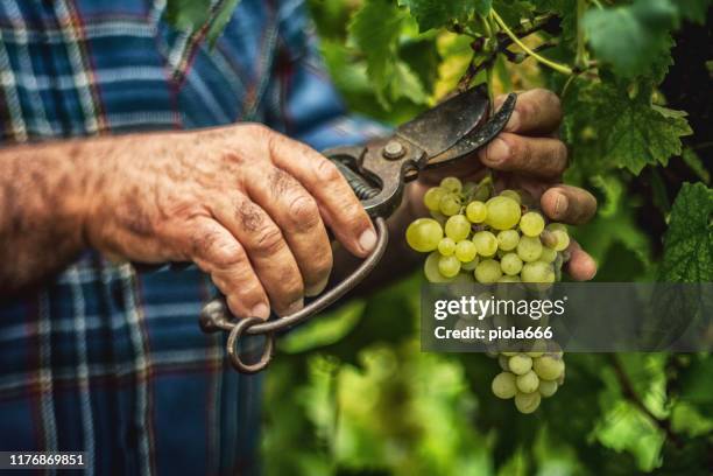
Prompt: 5in wide hole, the bunch of grapes pass or not
Format: JSON
Response: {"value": true}

Prompt: what's the real distance the pruning shears @ (x=376, y=197) to the bunch of grapes @ (x=496, y=259)
Answer in inches. Round it. Format: JSON
Response: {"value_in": 3}

Prompt: Looking at this picture, how long is the pruning shears in inches? Round it. Format: JSON
Response: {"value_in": 8}

